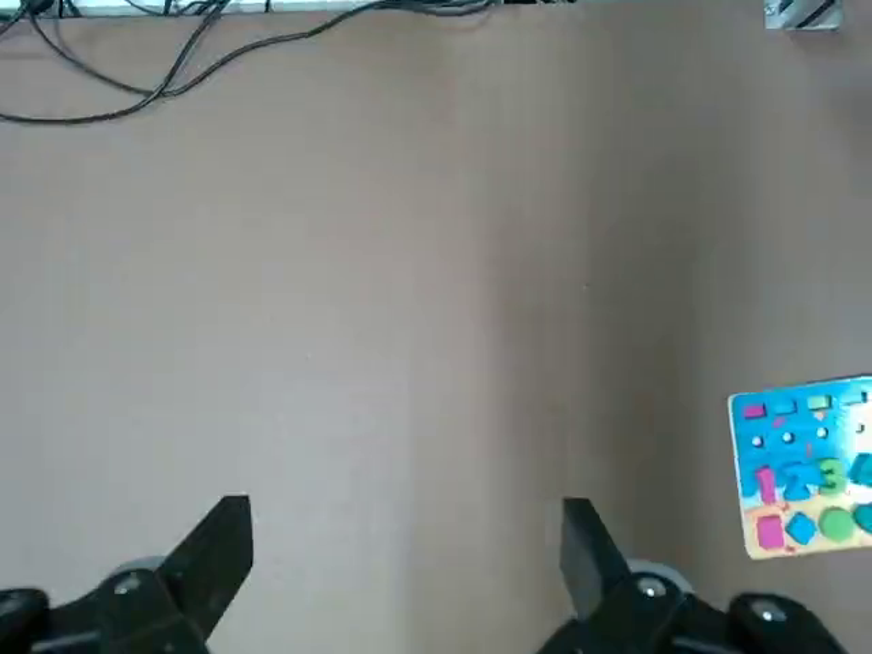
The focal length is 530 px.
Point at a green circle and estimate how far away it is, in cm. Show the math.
Location: (837, 523)
Edges: (831, 540), (841, 509)
Size in the image = sqrt((841 - 831)**2 + (540 - 509)**2) = 33 px
Actual size ~ 3.5 cm
Depth = focal length * actual size / size in the image = 530 * 3.5 / 33 = 56.2 cm
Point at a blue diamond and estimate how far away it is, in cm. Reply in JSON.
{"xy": [800, 527], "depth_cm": 56.1}
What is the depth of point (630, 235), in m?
0.556
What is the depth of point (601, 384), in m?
0.560
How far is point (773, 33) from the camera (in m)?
0.550
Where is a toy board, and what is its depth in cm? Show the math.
Location: (800, 436)
Edges: (799, 385), (817, 551)
Size in the image = sqrt((817 - 799)**2 + (551 - 385)**2) = 167 px
Actual size ~ 17.9 cm
Depth = focal length * actual size / size in the image = 530 * 17.9 / 167 = 56.8 cm
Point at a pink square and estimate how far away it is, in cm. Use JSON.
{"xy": [770, 532], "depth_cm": 56.2}
